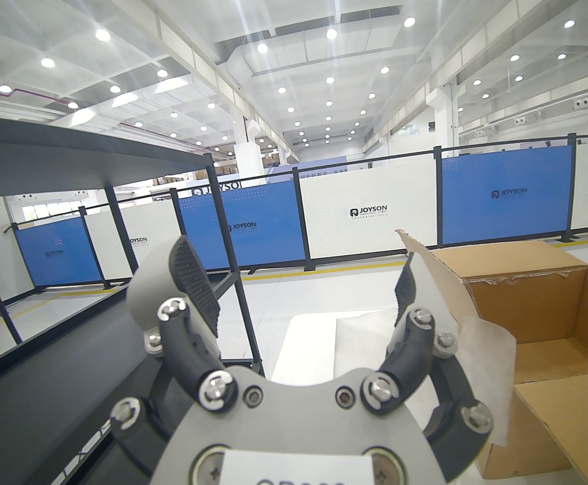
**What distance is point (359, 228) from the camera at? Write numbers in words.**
Two hundred forty-three centimetres.

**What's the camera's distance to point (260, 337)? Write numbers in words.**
One hundred forty-nine centimetres.

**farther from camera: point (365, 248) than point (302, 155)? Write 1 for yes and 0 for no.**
0

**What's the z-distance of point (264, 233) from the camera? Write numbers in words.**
Two hundred fifty-six centimetres.

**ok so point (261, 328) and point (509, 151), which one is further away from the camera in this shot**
Point (509, 151).

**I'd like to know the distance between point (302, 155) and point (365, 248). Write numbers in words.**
Four hundred fifty centimetres.

